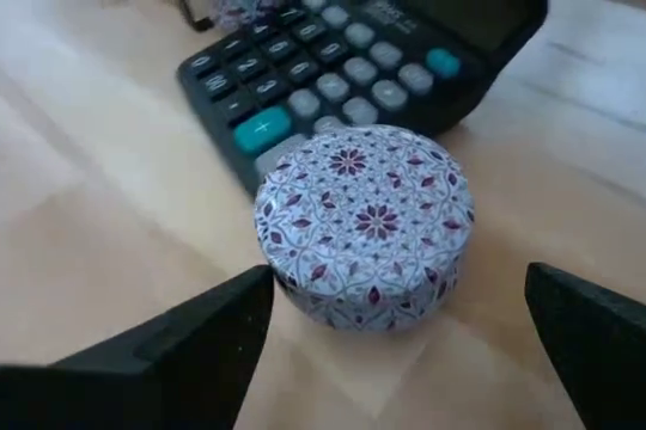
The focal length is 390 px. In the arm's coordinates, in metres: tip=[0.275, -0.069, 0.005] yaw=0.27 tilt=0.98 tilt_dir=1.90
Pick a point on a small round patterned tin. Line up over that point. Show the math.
Small round patterned tin: pixel (366, 221)
Where the gripper would land: (407, 280)
Error right in the picture ≈ -0.010 m
Error up in the picture ≈ 0.007 m
Picture right, in the arm's axes = (cos(yaw), sin(yaw)) = (cos(0.27), sin(0.27)) = (0.964, 0.267)
Picture up, in the arm's axes = (-sin(yaw), cos(yaw)) = (-0.267, 0.964)
Move = error right × picture right + error up × picture up = -0.010 × (0.964, 0.267) + 0.007 × (-0.267, 0.964) = (-0.012, 0.004) m
Target = tip + move = (0.275, -0.069) + (-0.012, 0.004) = (0.263, -0.065) m
Distance to move = √((-0.012)² + 0.004²) = 0.013 m
Already lined up (within 0.02 m)? 0.013 < 0.02, so yes
